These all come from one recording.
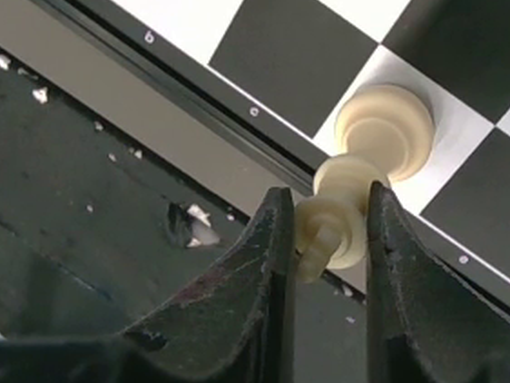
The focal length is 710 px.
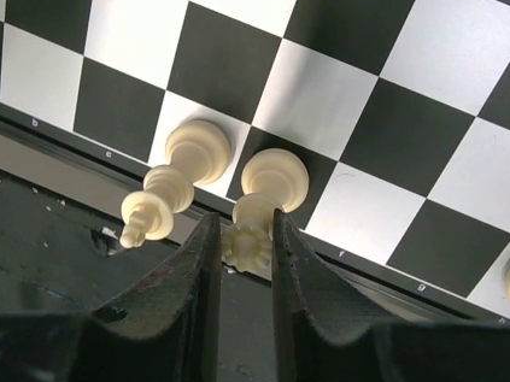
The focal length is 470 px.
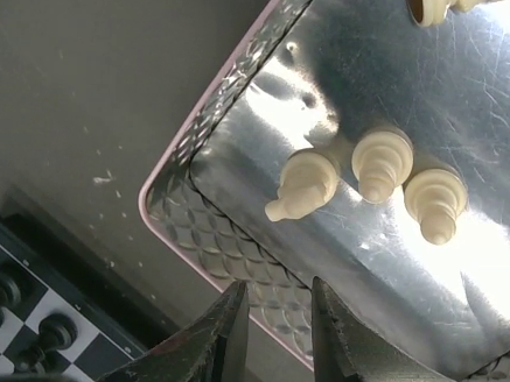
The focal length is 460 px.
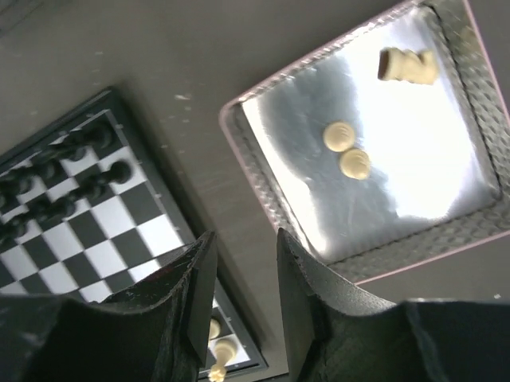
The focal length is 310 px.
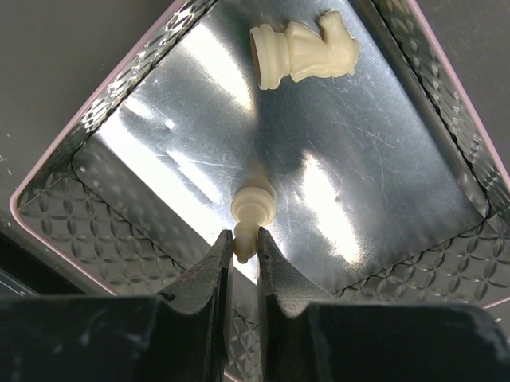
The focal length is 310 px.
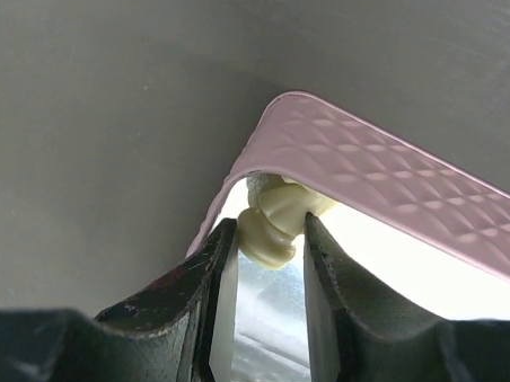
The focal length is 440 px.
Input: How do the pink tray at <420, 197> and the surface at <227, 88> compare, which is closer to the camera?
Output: Of the pink tray at <420, 197> and the surface at <227, 88>, nearest the camera position is the pink tray at <420, 197>.
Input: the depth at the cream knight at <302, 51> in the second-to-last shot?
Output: From where the picture was taken, the cream knight at <302, 51> in the second-to-last shot is about 12 cm away.
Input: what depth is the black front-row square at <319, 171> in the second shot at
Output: Seen from the camera, the black front-row square at <319, 171> in the second shot lies at a depth of 18 cm.
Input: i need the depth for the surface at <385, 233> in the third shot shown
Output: The surface at <385, 233> in the third shot shown lies at roughly 20 cm from the camera.
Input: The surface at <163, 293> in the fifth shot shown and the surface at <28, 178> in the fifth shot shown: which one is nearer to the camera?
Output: Looking at the surface at <163, 293> in the fifth shot shown and the surface at <28, 178> in the fifth shot shown, what sits nearer the lens is the surface at <163, 293> in the fifth shot shown.
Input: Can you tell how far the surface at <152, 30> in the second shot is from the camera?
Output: Judging by eye, the surface at <152, 30> in the second shot is 17 cm from the camera.
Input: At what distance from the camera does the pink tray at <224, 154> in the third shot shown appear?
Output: The pink tray at <224, 154> in the third shot shown has a depth from the camera of 21 cm.
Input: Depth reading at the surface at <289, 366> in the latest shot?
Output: From the lens, the surface at <289, 366> in the latest shot is about 21 cm away.
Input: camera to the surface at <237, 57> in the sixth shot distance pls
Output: The surface at <237, 57> in the sixth shot appears at a camera distance of 14 cm.
